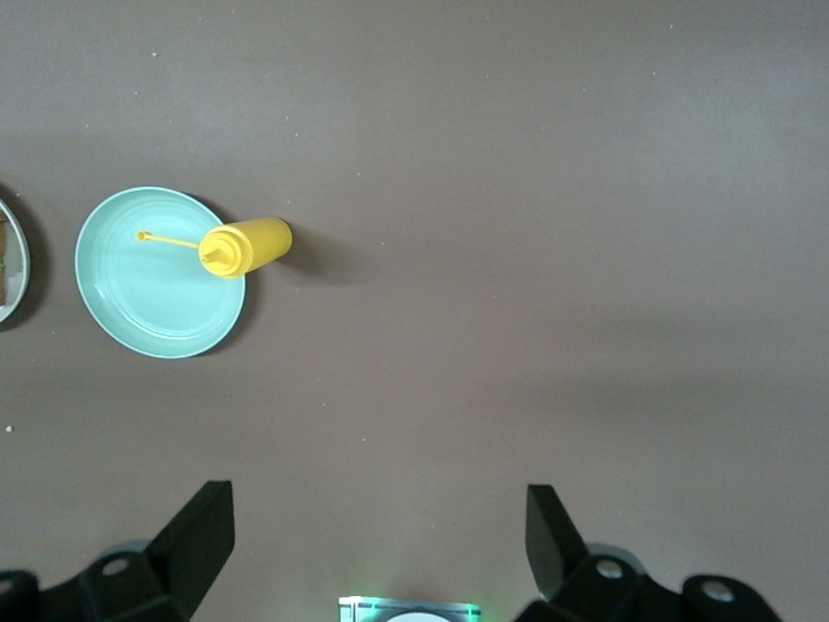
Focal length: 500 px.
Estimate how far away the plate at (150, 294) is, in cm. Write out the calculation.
Real size ~ 19.9 cm
Opposite edges: (124, 190), (190, 355)
Size in pixels = sqrt((190 - 124)**2 + (355 - 190)**2) = 178 px
Depth = focal length * real size / size in pixels = 500 * 19.9 / 178 = 55.9 cm
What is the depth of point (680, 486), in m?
0.620
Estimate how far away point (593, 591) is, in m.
0.097
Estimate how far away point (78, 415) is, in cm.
63.9
